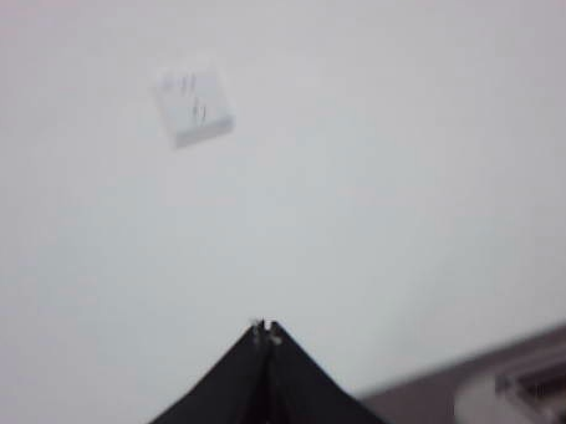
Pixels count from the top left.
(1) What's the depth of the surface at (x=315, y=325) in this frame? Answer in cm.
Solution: 84.2cm.
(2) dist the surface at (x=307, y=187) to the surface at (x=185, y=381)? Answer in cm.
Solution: approx 33.6cm
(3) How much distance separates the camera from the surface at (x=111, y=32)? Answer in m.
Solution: Approximately 0.741m.
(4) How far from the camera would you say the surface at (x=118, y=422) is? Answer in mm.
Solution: Estimated at 811mm.
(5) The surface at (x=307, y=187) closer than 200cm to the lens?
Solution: yes
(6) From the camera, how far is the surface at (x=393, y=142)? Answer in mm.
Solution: The camera is 819mm from the surface at (x=393, y=142).
